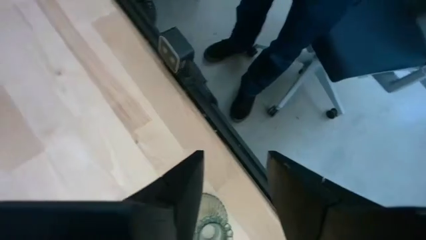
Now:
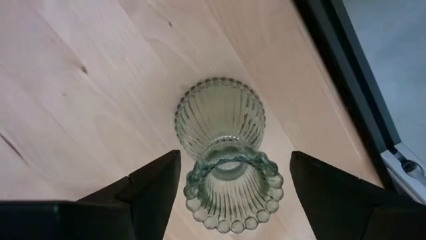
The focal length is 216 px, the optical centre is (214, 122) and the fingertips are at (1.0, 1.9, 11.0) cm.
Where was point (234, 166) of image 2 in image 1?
[212, 236]
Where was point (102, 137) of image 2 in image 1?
out of view
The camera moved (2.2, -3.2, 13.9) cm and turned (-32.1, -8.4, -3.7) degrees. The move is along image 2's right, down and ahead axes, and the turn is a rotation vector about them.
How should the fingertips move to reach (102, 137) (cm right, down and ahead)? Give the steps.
In image 1: out of view, so can't triangulate
Depth by eye ≈ 17.2 cm
Right of the camera = (x - centre x) · depth / focal length = (102 - 214) · 17.2 / 216 = -8.9 cm
Down from the camera = (y - centre y) · depth / focal length = (137 - 122) · 17.2 / 216 = 1.2 cm
From the fingertips = (right, down, depth) - fingertips = (-8.9, 1.2, 17.2) - (1.0, 1.9, 11.0) = (-9.9, -0.7, 6.2) cm
Would the fingertips close on that exact spot? no
